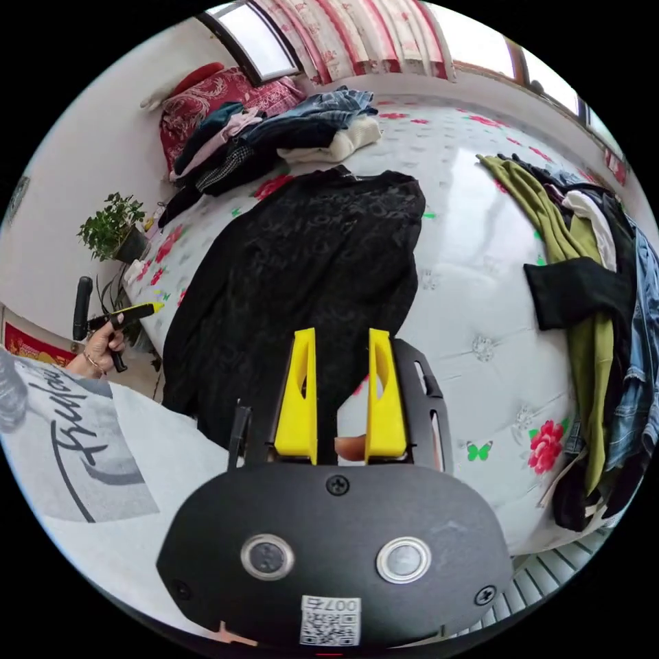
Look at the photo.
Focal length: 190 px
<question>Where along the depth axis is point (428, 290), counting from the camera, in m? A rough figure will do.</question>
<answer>That's 0.23 meters.</answer>
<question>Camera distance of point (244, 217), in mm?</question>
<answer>Around 389 millimeters.</answer>
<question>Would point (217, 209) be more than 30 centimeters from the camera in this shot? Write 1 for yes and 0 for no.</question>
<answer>1</answer>
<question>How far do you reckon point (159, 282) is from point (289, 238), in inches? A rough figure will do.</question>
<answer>Roughly 20 inches in a straight line.</answer>
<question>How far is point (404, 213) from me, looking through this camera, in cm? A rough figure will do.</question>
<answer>It's roughly 27 centimeters from the lens.</answer>
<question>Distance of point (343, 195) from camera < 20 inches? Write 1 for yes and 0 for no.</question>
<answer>1</answer>
